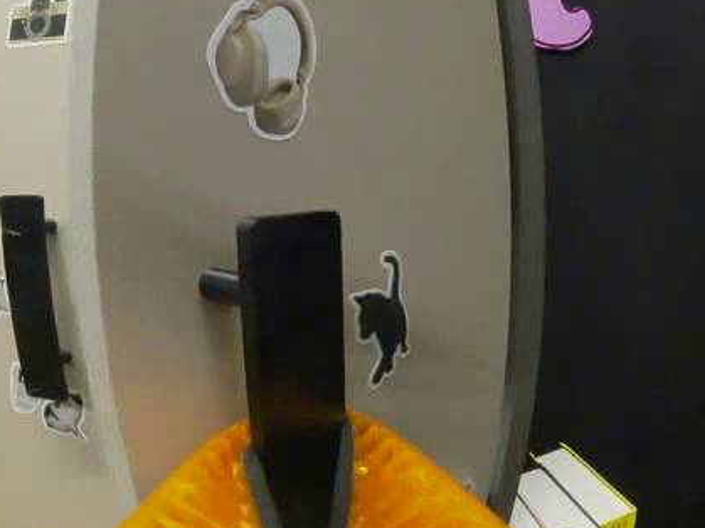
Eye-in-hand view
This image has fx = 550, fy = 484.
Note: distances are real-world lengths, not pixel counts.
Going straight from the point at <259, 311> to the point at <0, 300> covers 15.5 centimetres.
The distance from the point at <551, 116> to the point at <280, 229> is 53.1 centimetres.
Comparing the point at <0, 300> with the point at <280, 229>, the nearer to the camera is the point at <280, 229>.
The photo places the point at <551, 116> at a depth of 55.8 centimetres.
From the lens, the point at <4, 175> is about 18.8 centimetres away.
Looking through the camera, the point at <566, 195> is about 57.6 centimetres away.
